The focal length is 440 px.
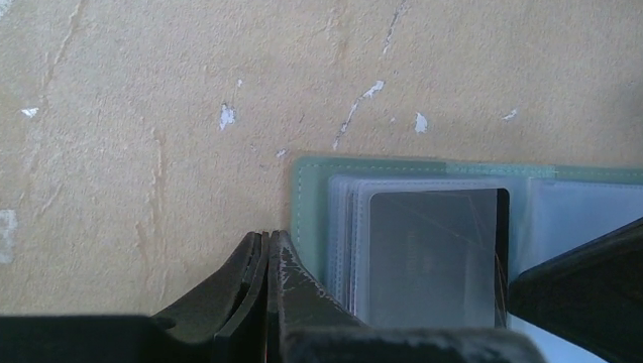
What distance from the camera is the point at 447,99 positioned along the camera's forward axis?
165mm

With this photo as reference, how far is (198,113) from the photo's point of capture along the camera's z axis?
0.478 feet

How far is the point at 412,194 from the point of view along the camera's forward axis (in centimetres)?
15.3

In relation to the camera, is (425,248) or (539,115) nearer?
(425,248)

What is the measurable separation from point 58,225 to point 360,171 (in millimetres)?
105

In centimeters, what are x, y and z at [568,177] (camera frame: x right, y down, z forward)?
(9.7, -0.2, 17.7)

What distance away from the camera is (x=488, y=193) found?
0.16 m

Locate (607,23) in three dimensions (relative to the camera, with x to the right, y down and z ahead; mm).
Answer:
(114, -63, 178)

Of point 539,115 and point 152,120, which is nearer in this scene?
point 152,120

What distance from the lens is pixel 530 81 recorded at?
17.2cm

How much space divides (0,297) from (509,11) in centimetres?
20.8

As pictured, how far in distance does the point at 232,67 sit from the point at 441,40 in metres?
0.08

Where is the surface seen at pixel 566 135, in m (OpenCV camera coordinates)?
(0.096, -0.018, 0.177)

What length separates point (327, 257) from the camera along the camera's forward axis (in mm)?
156

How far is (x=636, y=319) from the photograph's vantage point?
12.7cm

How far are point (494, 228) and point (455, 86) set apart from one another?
0.05m

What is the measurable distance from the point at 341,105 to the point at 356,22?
0.100ft

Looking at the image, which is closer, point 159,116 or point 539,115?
point 159,116

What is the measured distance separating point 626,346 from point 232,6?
16.0 centimetres

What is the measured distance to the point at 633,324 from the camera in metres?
0.13

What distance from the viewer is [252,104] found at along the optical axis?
14.9 cm
